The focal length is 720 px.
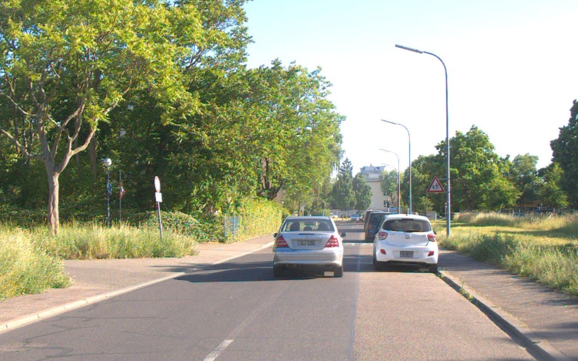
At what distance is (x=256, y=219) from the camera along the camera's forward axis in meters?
48.2

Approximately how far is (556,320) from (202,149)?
24244mm

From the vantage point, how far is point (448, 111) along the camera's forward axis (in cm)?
3369

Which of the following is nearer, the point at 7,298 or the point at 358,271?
the point at 7,298

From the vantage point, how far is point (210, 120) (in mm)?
34998

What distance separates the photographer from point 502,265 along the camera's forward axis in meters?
19.6

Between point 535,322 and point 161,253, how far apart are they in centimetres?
1817

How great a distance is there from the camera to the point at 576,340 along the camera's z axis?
336 inches

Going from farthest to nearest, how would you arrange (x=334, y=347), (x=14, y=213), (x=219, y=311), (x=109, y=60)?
(x=14, y=213) > (x=109, y=60) > (x=219, y=311) > (x=334, y=347)

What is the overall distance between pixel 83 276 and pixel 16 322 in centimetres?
929

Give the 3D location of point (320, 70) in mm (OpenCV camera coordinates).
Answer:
(2604, -8746, 60458)

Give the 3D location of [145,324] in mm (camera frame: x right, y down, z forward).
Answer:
(-2080, 1996, 10267)

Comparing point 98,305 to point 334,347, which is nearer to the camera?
point 334,347

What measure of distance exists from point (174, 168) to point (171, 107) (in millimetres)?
4031

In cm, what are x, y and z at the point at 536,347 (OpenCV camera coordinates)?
(292, 188, 861)

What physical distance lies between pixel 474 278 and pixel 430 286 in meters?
1.84

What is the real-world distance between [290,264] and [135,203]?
2171cm

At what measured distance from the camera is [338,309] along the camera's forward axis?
37.8ft

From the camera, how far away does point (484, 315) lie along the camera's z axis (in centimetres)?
1108

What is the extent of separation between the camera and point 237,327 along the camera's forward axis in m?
9.66

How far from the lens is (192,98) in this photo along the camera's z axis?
35378 millimetres

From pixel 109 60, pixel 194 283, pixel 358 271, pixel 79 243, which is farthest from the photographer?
pixel 109 60

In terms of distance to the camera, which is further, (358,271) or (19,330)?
(358,271)
